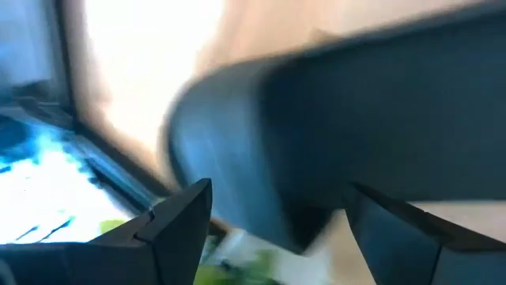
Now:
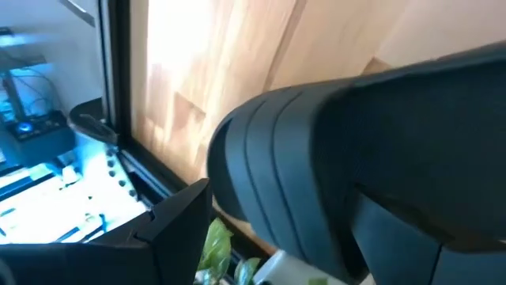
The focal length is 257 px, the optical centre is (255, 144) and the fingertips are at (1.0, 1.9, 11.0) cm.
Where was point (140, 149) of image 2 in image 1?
[96, 133]
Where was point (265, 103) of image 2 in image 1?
[218, 75]
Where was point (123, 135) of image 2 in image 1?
[76, 119]
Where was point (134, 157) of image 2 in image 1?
[90, 142]
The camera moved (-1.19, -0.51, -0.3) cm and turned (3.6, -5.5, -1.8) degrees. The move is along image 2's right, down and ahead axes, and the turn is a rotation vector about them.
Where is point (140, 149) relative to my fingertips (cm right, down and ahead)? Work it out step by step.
Same point in image 1: (96, 133)
Lens distortion: small, but the shift is too small to rely on once the turn is undone
Depth: about 29.9 cm
Right of the camera = (x - centre x) * depth / focal length = (140 - 255) * 29.9 / 257 = -13.4 cm
Down from the camera = (y - centre y) * depth / focal length = (149 - 144) * 29.9 / 257 = 0.6 cm
From the fingertips = (right, down, depth) - fingertips = (-13.4, 0.6, 29.9) - (1.0, 1.9, 11.0) = (-14.4, -1.3, 18.9) cm
Between the fingers? no
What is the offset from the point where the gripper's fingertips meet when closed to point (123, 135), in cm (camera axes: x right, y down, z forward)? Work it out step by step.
Same point in image 1: (76, 119)
Lens distortion: small, but the shift is too small to rely on once the turn is undone
Depth: about 29.4 cm
Right of the camera = (x - centre x) * depth / focal length = (123 - 255) * 29.4 / 257 = -15.1 cm
Down from the camera = (y - centre y) * depth / focal length = (135 - 144) * 29.4 / 257 = -1.0 cm
From the fingertips = (right, down, depth) - fingertips = (-15.1, -1.0, 29.4) - (1.0, 1.9, 11.0) = (-16.1, -2.9, 18.4) cm
Between the fingers? no
